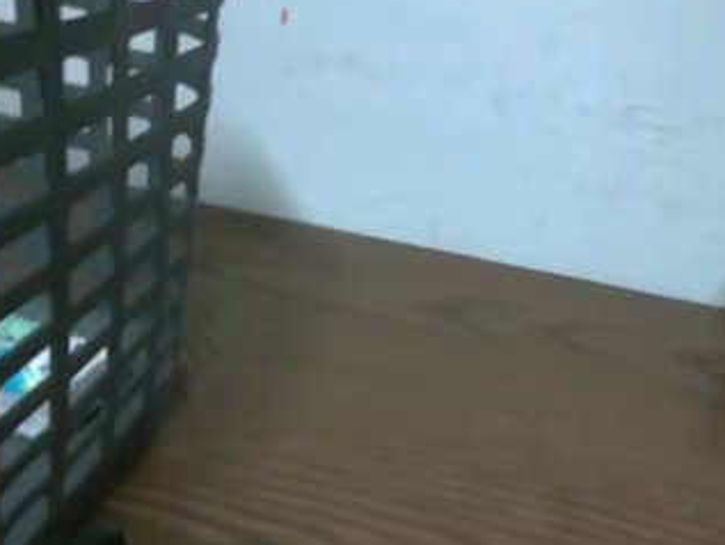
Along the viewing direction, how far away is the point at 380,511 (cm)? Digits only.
37.1
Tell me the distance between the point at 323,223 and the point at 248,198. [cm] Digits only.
6.7
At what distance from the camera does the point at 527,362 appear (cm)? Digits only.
50.2
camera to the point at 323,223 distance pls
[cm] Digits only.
66.1
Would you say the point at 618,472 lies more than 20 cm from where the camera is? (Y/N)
Y
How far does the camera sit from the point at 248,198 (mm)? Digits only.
667
